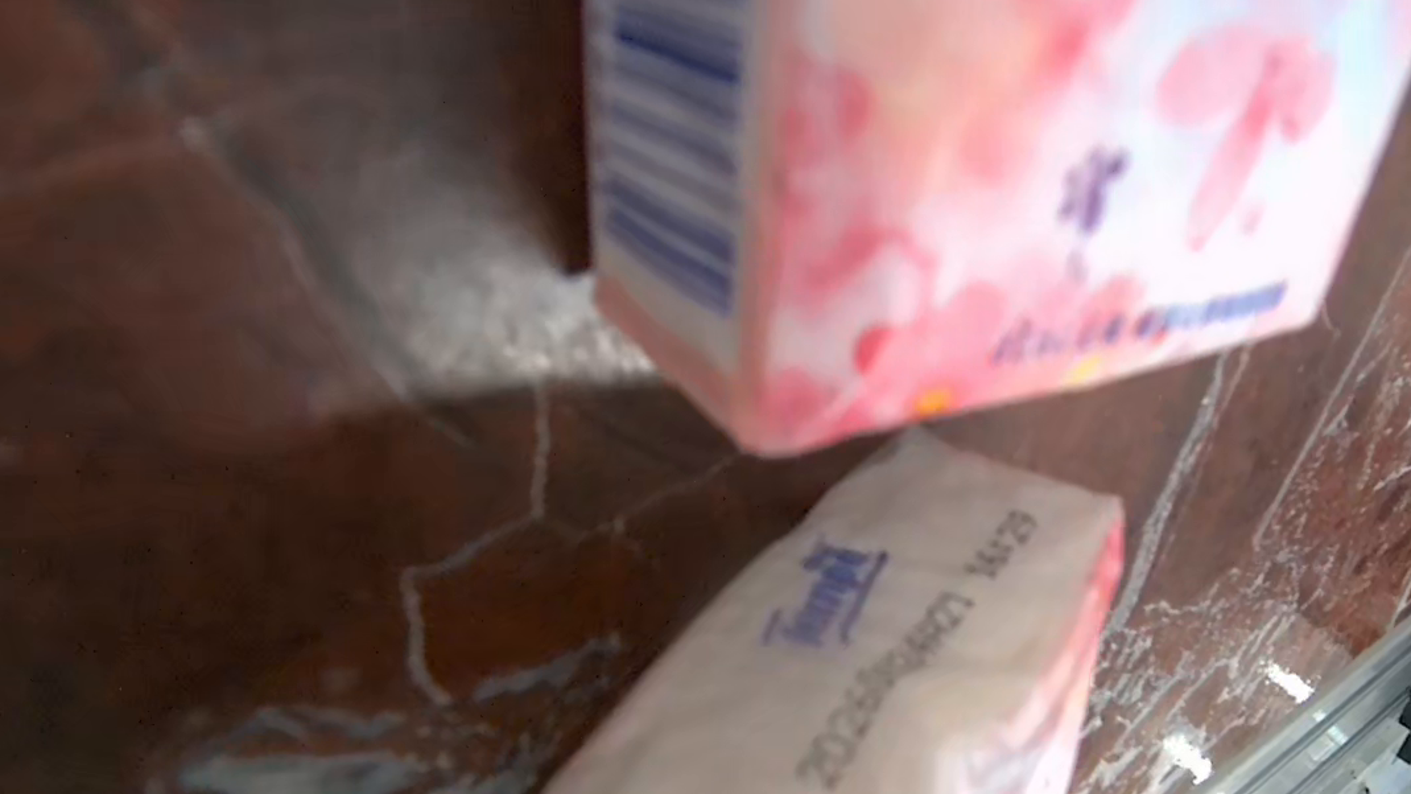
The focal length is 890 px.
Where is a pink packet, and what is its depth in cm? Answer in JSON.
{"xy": [1015, 1], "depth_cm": 3.8}
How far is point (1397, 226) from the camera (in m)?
0.14
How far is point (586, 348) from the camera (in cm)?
6.4
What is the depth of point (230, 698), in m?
0.06
